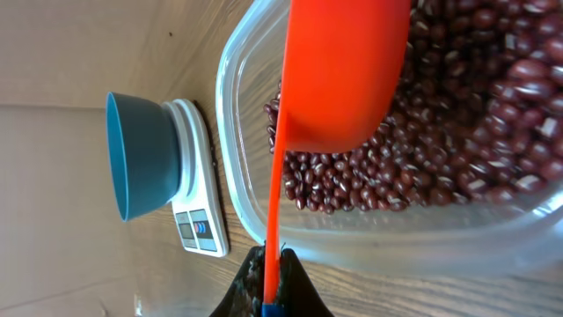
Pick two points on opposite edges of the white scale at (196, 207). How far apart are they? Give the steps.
Real size ≈ 21.0 cm
Edge pixels: (176, 99), (205, 253)
Apparent size = √((205 - 176)² + (253 - 99)²) = 157 px
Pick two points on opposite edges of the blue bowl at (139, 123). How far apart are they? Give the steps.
Real size ≈ 13.6 cm
Edge pixels: (137, 98), (151, 211)
Apparent size = √((151 - 137)² + (211 - 98)²) = 114 px
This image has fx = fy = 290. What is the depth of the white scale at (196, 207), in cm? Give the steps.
Distance = focal length × real size / apparent size = 290 × 21.0 / 157 = 38.8 cm
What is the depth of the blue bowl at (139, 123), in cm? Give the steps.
Distance = focal length × real size / apparent size = 290 × 13.6 / 114 = 34.6 cm
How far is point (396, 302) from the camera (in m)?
0.170
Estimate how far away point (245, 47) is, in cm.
15.1
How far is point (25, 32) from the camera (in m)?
0.547
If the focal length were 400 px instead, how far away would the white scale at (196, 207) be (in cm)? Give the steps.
Distance = focal length × real size / apparent size = 400 × 21.0 / 157 = 53.5 cm
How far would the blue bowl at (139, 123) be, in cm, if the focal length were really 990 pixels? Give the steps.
Distance = focal length × real size / apparent size = 990 × 13.6 / 114 = 118.1 cm
